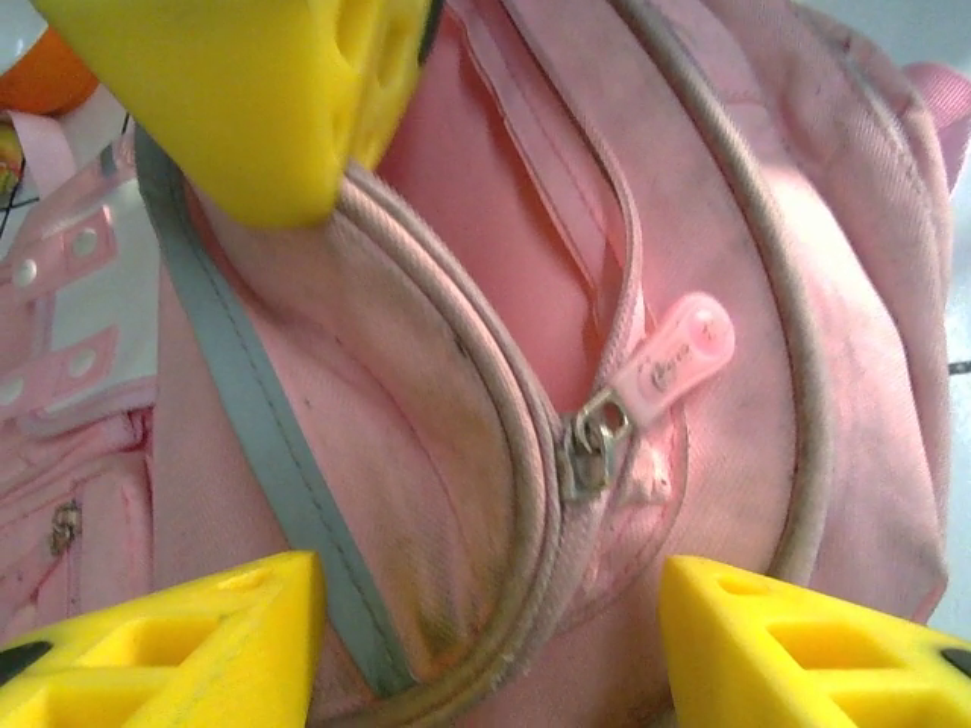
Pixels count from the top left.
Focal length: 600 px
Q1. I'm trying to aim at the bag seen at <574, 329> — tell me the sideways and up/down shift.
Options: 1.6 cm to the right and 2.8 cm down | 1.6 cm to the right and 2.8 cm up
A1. 1.6 cm to the right and 2.8 cm up

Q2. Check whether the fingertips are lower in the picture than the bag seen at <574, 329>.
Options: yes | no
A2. yes

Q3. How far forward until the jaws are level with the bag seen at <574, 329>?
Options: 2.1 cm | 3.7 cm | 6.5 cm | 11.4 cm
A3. 3.7 cm

